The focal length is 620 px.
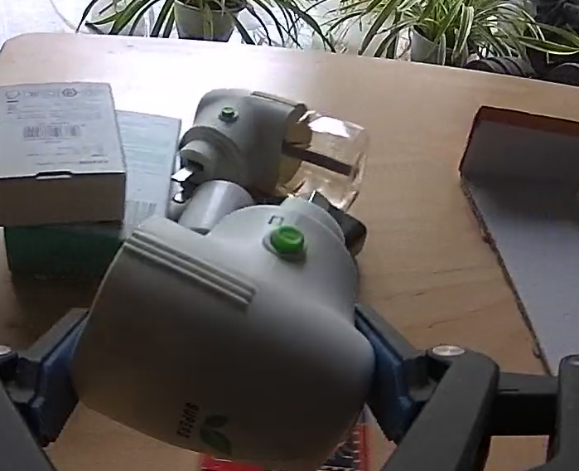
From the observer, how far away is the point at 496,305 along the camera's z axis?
0.305 metres

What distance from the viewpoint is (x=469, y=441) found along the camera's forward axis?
76 mm

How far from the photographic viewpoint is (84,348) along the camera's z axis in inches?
4.43

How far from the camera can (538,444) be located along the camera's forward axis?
0.795ft

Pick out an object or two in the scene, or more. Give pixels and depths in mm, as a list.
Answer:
- wooden table (407, 110): 437 mm
- red card pack (286, 468): 121 mm
- green box (60, 250): 249 mm
- orange-rimmed box lid (539, 128): 369 mm
- grey-white plug-in mosquito-repellent heater (224, 327): 111 mm
- grey carton (53, 153): 235 mm

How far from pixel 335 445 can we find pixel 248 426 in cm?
1.9

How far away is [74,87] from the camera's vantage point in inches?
10.81

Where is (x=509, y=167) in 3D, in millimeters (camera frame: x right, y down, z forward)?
(143, -42, 383)

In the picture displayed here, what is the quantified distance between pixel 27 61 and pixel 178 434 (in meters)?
0.359

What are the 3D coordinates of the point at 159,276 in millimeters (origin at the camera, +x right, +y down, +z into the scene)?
(-24, 8, 111)

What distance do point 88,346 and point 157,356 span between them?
14 mm

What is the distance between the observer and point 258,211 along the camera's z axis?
14.5cm

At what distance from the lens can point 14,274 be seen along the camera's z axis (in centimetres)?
25.7

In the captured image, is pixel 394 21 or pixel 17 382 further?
pixel 394 21

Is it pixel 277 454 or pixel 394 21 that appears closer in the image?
pixel 277 454

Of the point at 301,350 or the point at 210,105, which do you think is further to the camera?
the point at 210,105

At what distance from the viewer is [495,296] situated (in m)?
0.308
